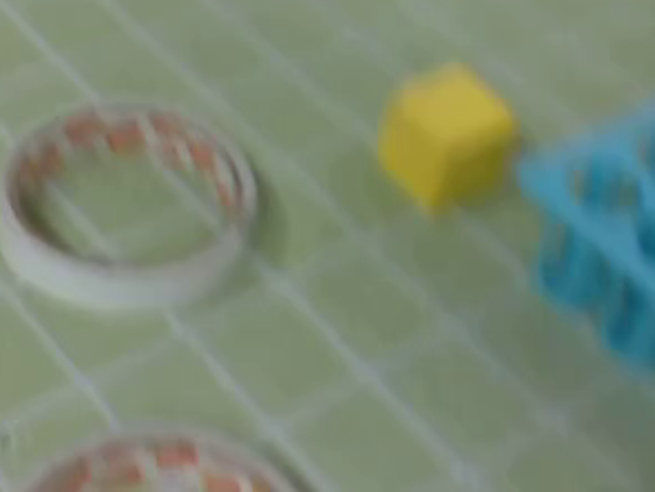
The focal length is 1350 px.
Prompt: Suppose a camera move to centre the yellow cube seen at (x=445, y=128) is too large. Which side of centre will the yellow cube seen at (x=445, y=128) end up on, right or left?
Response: Left.

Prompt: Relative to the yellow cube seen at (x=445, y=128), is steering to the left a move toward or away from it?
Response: Away from.

